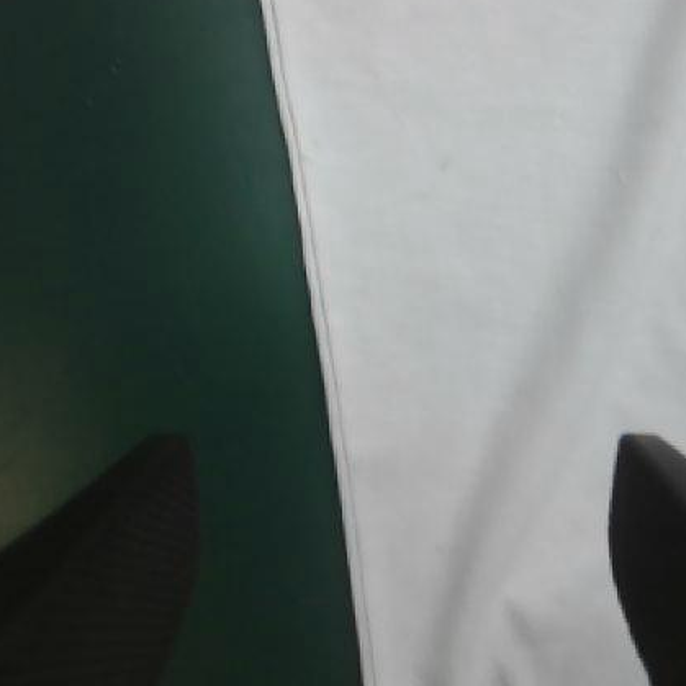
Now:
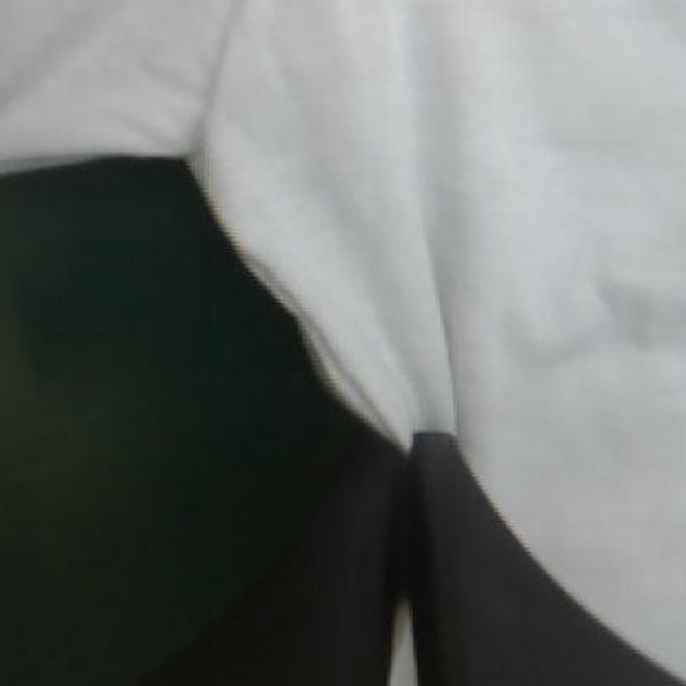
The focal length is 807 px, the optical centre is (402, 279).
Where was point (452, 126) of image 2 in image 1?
out of view
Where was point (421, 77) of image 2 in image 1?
out of view
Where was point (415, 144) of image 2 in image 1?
out of view
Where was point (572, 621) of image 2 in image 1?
on the gripper
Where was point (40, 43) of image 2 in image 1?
out of view
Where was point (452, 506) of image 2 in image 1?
on the gripper
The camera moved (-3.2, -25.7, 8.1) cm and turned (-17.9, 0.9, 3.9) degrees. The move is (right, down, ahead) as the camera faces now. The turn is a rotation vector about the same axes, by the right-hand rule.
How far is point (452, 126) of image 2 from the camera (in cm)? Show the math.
Same point in image 1: out of view, so can't triangulate
Estimated depth ≈ 12.0 cm
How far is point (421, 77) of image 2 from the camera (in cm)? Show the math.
Same point in image 1: out of view, so can't triangulate
Estimated depth ≈ 11.7 cm
